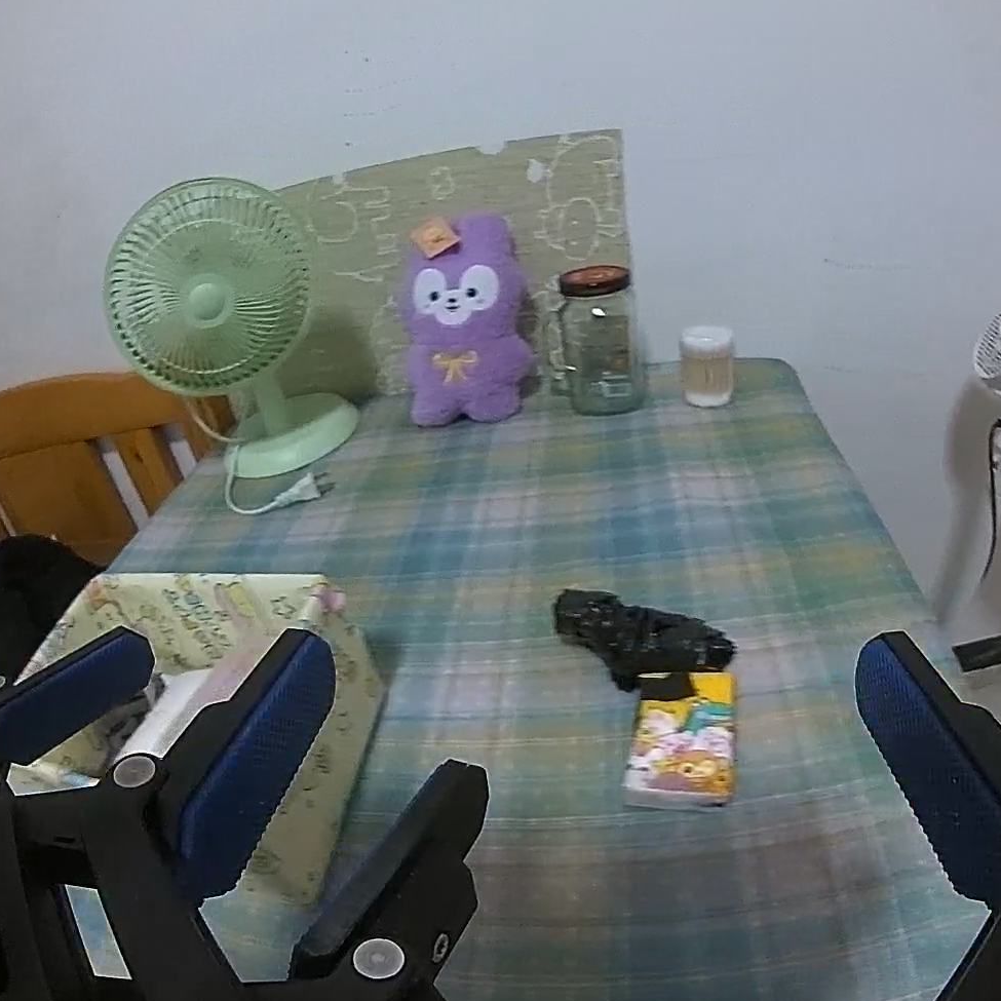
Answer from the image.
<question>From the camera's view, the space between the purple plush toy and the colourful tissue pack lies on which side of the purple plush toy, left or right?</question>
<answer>right</answer>
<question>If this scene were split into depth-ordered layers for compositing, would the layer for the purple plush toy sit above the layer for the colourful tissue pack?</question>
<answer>no</answer>
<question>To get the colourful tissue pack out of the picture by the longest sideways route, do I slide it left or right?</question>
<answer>left</answer>
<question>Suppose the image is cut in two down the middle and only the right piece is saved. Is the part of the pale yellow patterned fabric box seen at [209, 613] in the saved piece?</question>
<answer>no</answer>
